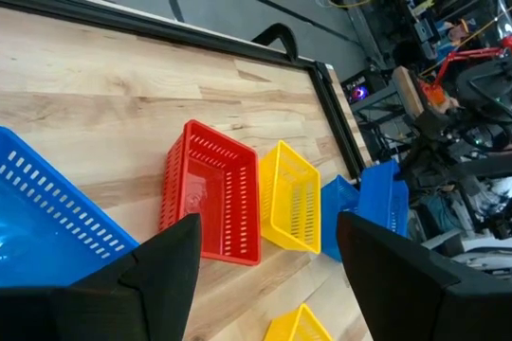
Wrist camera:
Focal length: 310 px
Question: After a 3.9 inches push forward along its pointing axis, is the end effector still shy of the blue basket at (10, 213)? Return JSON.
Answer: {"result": true}

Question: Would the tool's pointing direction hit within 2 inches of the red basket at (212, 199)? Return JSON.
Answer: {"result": false}

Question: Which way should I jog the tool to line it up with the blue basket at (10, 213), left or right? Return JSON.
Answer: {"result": "left"}

